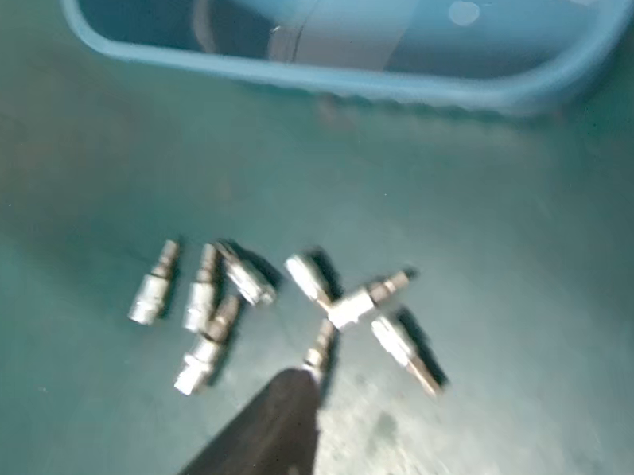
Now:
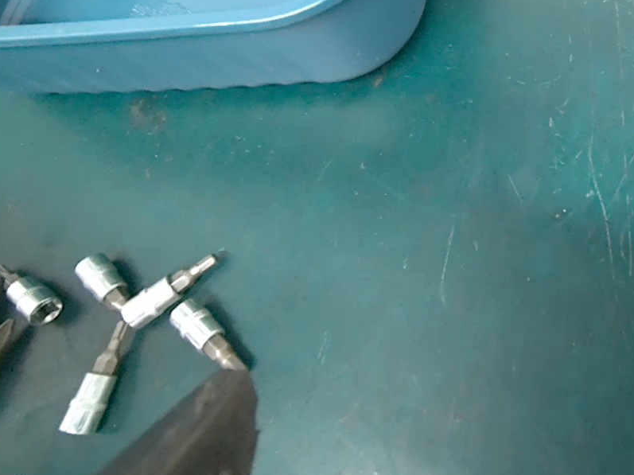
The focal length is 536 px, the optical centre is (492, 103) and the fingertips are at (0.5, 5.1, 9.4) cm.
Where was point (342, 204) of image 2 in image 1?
[525, 245]
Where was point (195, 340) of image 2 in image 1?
[397, 354]
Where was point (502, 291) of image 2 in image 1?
out of view
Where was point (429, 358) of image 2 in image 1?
[608, 413]
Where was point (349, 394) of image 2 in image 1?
[534, 429]
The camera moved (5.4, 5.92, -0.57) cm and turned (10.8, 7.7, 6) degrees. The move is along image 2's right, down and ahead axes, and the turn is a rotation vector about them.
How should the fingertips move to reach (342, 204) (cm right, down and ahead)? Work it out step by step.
Match in image 1: (525, 245)
Lens distortion: small
With the camera's turn undone = (525, 245) rotated by (-10.8, -7.7, -6) degrees = (474, 359)
Shift in y = 359 − 204 = 155 px
Pixels from centre = 359 − 103 = 256 px
Depth = (focal length × move down − pixels from centre × move ahead) / shift = (536 × 5.92 − 256 × (-0.57)) / 155 = (3173.12 − (-145.92)) / 155 = 3319.04 / 155 = 21.4 cm
Right of the camera ≈ -6.0 cm
Down from the camera ≈ 3.8 cm
Offset = (right, down, depth) − fingertips = (-6.0, 3.8, 21.4) − (0.5, 5.1, 9.4) = (-6.5, -1.3, 12.0) cm
Would the fingertips close on that exact spot? no
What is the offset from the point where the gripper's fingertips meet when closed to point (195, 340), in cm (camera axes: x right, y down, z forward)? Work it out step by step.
Match in image 1: (397, 354)
Lens distortion: small
With the camera's turn undone = (397, 354) rotated by (-10.8, -7.7, -6) degrees = (341, 517)
Shift in y = 517 − 340 = 177 px
Pixels from centre = 517 − 103 = 414 px
Depth = (focal length × move down − pixels from centre × move ahead) / shift = (536 × 5.92 − 414 × (-0.57)) / 177 = (3173.12 − (-235.98)) / 177 = 3409.1 / 177 = 19.3 cm
Right of the camera ≈ -10.8 cm
Down from the camera ≈ 8.0 cm
Offset = (right, down, depth) − fingertips = (-10.8, 8.0, 19.3) − (0.5, 5.1, 9.4) = (-11.3, 2.9, 9.9) cm
Would the fingertips close on that exact spot? no
